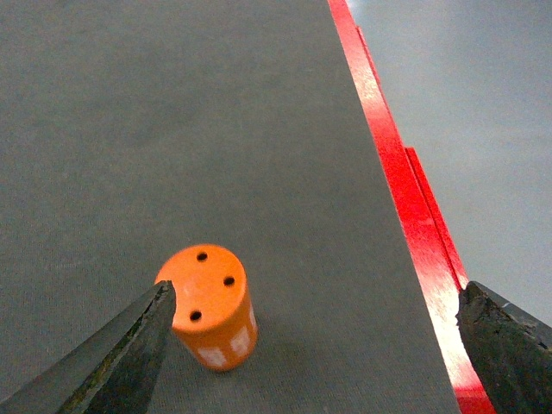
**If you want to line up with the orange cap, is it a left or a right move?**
left

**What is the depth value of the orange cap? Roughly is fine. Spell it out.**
sixteen centimetres

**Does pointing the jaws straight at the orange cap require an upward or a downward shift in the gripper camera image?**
down

